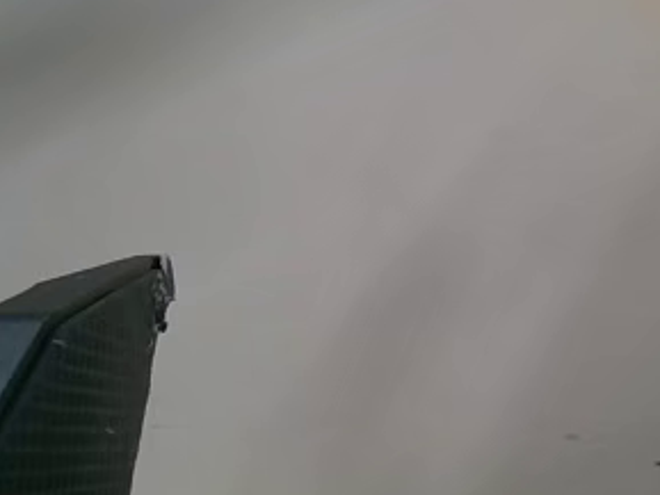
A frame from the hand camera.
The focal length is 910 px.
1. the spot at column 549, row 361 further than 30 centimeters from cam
No
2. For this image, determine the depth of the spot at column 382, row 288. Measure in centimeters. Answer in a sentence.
The spot at column 382, row 288 sits 21.0 centimeters from the camera.
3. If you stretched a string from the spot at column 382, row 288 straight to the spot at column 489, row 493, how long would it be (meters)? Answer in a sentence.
The estimated distance from the spot at column 489, row 493 to the spot at column 382, row 288 is 0.058 meters.
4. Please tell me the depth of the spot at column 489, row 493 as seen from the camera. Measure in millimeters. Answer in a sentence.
In camera coordinates, the spot at column 489, row 493 has a depth of 170 millimeters.
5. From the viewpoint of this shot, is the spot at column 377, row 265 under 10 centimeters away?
No
